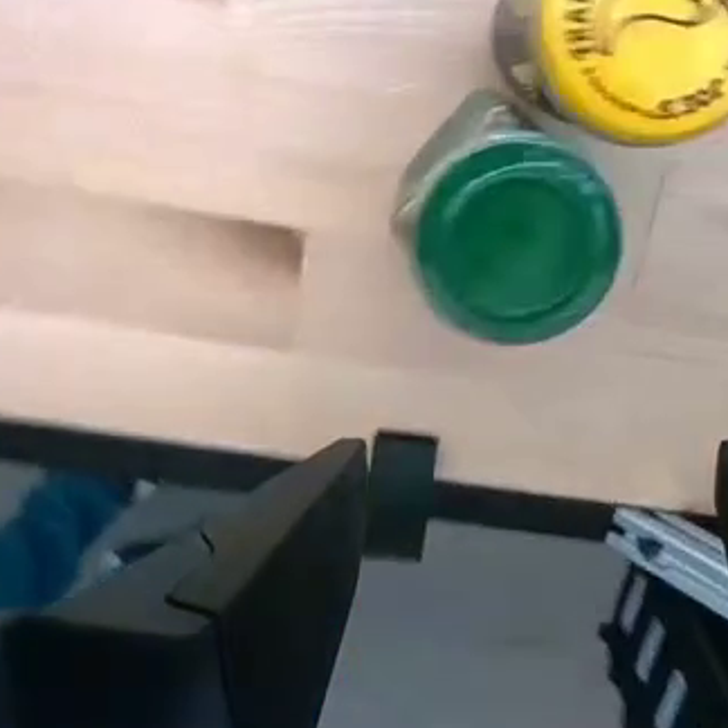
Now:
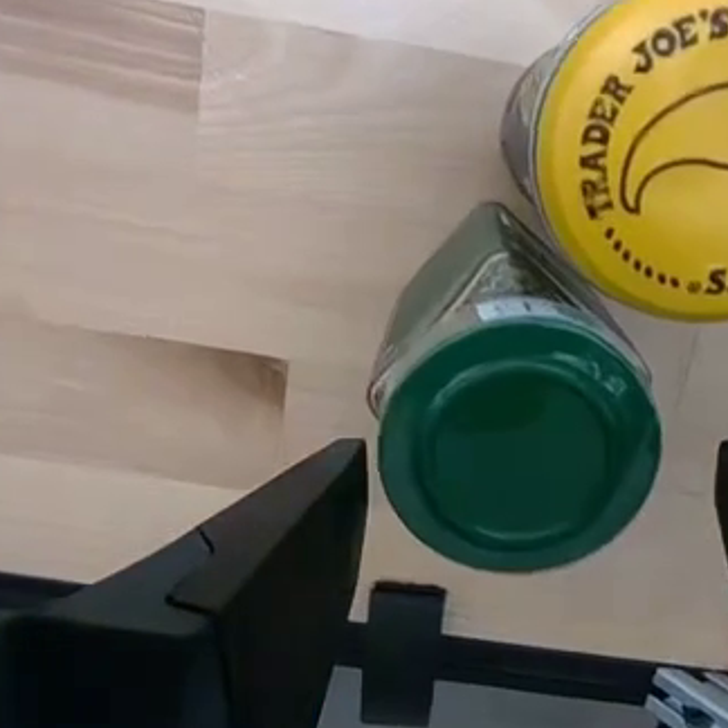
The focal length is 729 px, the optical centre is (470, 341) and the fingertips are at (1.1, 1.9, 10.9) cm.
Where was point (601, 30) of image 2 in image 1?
out of view
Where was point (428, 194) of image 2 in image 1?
[428, 84]
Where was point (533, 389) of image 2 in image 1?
[526, 190]
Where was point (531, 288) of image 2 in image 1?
[525, 127]
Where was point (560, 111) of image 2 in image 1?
out of view
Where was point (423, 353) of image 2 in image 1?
[444, 171]
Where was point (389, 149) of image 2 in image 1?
[397, 43]
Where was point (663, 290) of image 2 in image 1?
[626, 116]
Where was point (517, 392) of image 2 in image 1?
[515, 192]
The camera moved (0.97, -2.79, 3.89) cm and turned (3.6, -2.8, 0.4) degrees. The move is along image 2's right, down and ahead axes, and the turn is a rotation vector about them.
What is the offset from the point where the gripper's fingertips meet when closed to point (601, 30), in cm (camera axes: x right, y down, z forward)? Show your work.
Match in image 1: out of view, so can't triangulate
Estimated depth ≈ 9.6 cm
Right of the camera = (x - centre x) × depth / focal length = (601 - 470) × 9.6 / 729 = 1.7 cm
Down from the camera = (y - centre y) × depth / focal length = (30 - 341) × 9.6 / 729 = -4.1 cm
Offset = (right, down, depth) - fingertips = (1.7, -4.1, 9.6) - (1.1, 1.9, 10.9) = (0.6, -6.0, -1.3) cm
Would closing now pinch that exact spot? no
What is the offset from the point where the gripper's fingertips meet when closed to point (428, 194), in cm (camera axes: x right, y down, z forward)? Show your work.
Match in image 1: (428, 84)
Lens distortion: small
Without the rotation = (428, 84) rotated by (-3.6, 2.8, -0.4) degrees = (463, 135)
Shift in y = 135 - 194 = -59 px
Pixels from centre = 135 - 341 = -206 px
Depth = (focal length × move down - pixels from centre × move ahead) / shift = (729 × (-2.79) - (-206) × 3.89) / (-59) = (-2033.91 - (-801.34)) / (-59) = -1232.57 / (-59) = 20.9 cm
Right of the camera = (x - centre x) × depth / focal length = (428 - 470) × 20.9 / 729 = -1.2 cm
Down from the camera = (y - centre y) × depth / focal length = (194 - 341) × 20.9 / 729 = -4.2 cm
Offset = (right, down, depth) - fingertips = (-1.2, -4.2, 20.9) - (1.1, 1.9, 10.9) = (-2.3, -6.1, 10.0) cm
Would closing now pinch that exact spot? no
